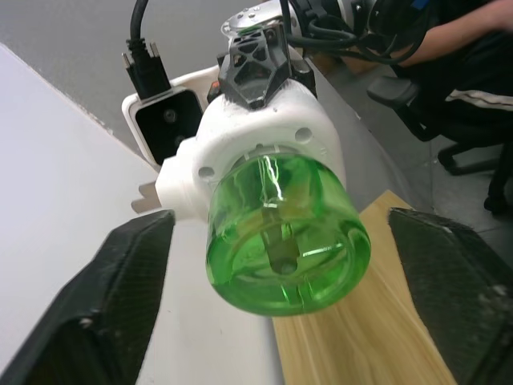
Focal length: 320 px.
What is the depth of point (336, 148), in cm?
11.9
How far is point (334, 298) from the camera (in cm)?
9.9
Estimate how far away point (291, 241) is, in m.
0.09
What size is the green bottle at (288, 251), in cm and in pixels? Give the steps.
Actual size ≈ 5.2 cm
Opposite edges: (288, 154), (288, 314)
Apparent size = 314 - 154 = 160 px
